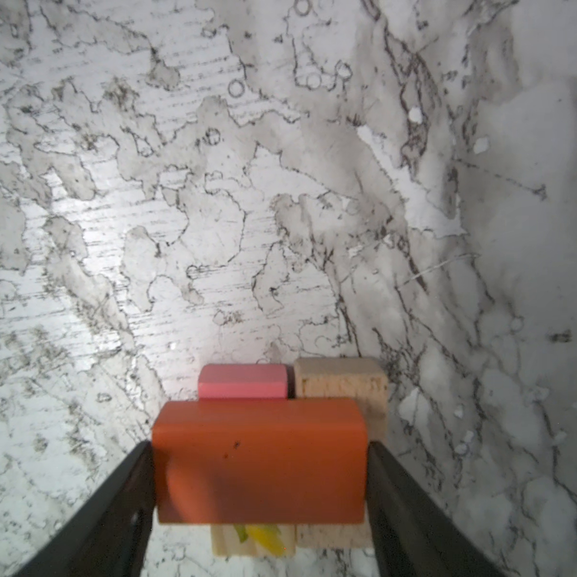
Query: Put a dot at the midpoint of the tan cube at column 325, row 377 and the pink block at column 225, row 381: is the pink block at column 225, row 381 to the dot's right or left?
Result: left
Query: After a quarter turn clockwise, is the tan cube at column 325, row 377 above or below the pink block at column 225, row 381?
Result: below
